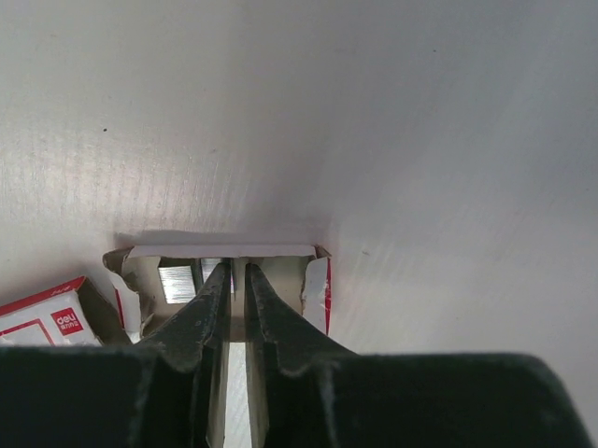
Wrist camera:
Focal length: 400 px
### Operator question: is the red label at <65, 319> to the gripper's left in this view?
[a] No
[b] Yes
b

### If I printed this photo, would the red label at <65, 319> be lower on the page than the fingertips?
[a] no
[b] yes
b

